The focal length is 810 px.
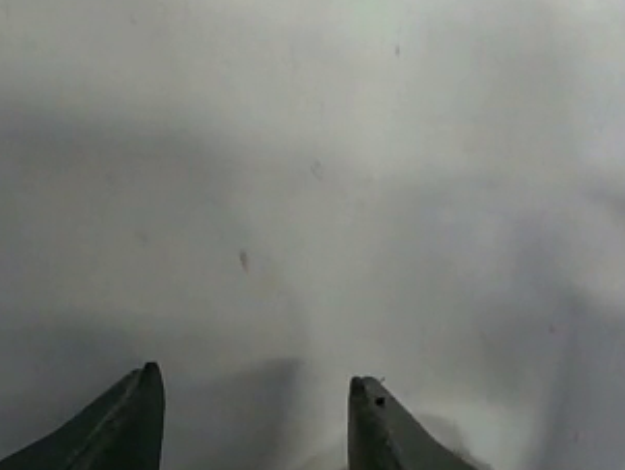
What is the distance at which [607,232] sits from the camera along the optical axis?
0.770 feet

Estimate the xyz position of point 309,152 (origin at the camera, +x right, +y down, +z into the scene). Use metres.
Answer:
(-0.001, -0.016, 0.165)

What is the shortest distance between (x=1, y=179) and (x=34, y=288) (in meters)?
0.019

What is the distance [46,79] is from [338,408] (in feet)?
0.315

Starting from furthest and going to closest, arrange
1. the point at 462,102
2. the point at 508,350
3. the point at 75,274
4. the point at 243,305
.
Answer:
1. the point at 508,350
2. the point at 462,102
3. the point at 243,305
4. the point at 75,274

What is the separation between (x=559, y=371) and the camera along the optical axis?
233 mm

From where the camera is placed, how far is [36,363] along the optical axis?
13.6cm

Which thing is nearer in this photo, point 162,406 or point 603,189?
point 162,406

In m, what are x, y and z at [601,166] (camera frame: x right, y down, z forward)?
(0.079, -0.019, 0.227)

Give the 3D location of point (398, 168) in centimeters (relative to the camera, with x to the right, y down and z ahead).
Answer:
(1.9, -1.4, 18.0)

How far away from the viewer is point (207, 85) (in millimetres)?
148

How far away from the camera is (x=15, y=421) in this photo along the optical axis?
0.445 feet

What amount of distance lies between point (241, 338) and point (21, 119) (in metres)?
0.061

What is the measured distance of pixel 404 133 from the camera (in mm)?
179

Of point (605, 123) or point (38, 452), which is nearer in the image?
point (38, 452)

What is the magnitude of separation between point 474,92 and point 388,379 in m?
0.070

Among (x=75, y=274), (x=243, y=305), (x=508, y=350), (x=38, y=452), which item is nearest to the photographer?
(x=38, y=452)

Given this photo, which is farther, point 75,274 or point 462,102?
point 462,102

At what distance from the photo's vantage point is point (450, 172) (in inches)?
7.50

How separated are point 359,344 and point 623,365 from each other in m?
0.115

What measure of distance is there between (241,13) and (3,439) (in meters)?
0.086

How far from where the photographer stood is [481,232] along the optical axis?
0.660 ft

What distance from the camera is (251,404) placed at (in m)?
0.167
